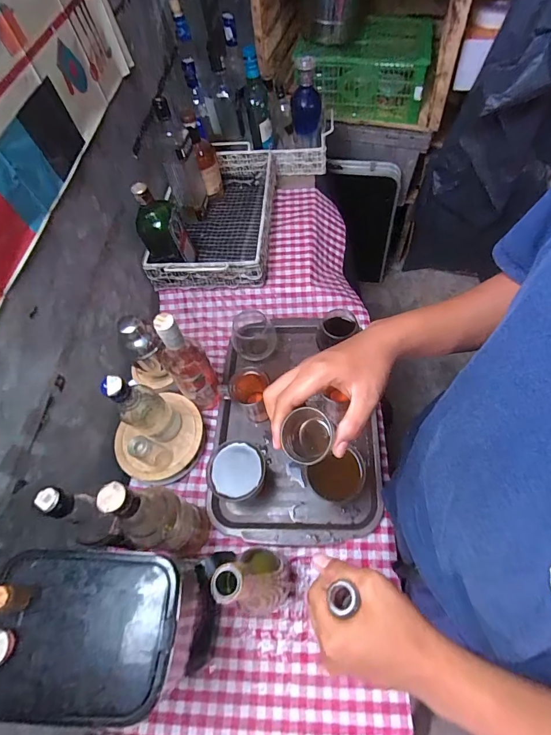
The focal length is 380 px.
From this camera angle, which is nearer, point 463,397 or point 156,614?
point 463,397

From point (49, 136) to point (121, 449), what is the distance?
510 mm

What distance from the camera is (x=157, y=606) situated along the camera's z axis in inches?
16.99

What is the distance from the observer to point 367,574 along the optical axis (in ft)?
1.163

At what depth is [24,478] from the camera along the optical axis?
0.538 m

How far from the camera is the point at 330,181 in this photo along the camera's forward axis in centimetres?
125.0

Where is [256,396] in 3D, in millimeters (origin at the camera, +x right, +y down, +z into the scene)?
(-32, 49, 747)

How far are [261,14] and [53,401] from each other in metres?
1.180

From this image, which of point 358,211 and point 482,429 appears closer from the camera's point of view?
point 482,429

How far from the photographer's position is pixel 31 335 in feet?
1.770

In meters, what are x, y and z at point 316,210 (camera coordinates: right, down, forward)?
(0.109, -0.411, 0.937)

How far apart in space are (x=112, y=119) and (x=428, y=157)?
3.381 ft

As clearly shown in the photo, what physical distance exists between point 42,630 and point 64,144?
2.083ft

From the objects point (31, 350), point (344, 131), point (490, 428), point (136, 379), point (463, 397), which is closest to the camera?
point (490, 428)

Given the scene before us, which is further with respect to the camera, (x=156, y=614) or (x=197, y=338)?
(x=197, y=338)

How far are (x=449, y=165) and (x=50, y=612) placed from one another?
1480mm

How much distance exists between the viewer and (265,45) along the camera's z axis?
3.603ft

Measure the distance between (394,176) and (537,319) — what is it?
4.015ft

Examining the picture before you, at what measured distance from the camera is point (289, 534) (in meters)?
0.668

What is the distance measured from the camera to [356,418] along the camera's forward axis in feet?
1.123

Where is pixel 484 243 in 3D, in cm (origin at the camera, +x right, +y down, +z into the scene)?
(89.4, -53.4, 150.3)

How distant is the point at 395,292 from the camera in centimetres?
168.7

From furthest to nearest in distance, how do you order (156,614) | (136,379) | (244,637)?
(136,379), (244,637), (156,614)
